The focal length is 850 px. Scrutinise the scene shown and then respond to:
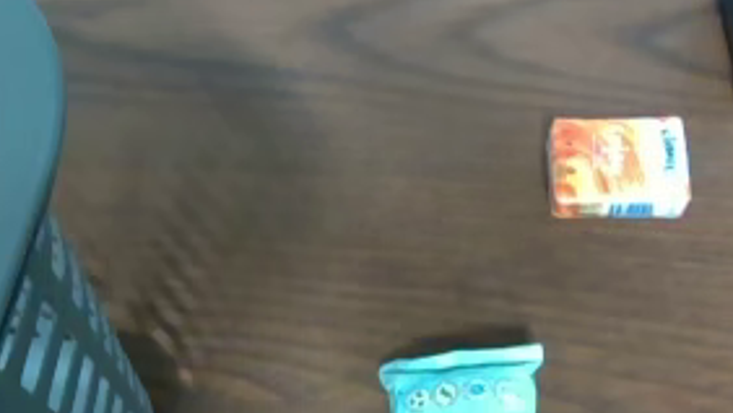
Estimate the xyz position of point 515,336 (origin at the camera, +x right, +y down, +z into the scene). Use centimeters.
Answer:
(8.2, 7.2, 46.2)

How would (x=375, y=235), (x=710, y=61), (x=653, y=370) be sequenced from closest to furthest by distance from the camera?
(x=653, y=370) → (x=375, y=235) → (x=710, y=61)

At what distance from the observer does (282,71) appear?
56.0 cm

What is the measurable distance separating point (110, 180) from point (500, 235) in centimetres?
24.1

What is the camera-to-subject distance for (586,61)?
1.802 feet

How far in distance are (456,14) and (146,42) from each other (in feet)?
0.680

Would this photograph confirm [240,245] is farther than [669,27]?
No

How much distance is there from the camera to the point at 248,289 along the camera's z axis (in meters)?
0.485

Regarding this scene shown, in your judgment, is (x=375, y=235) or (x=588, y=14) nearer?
(x=375, y=235)

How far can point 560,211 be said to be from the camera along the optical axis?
1.590 feet

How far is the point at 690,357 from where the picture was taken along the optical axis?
451 millimetres

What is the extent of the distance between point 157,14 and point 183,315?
22.5 cm

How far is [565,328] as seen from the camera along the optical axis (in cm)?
46.2

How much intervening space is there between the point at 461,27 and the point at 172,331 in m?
0.271

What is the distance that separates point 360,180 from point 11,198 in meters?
0.336

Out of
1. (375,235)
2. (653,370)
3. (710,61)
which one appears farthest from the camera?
(710,61)

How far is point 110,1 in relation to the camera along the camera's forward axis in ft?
1.960

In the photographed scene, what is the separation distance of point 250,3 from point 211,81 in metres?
0.067

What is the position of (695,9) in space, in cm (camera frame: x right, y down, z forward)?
(21.5, -12.8, 56.5)

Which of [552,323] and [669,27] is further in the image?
[669,27]

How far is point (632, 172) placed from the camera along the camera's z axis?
0.477 meters

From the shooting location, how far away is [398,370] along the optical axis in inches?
17.22

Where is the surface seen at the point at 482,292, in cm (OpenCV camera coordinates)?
(6.5, 4.9, 47.7)
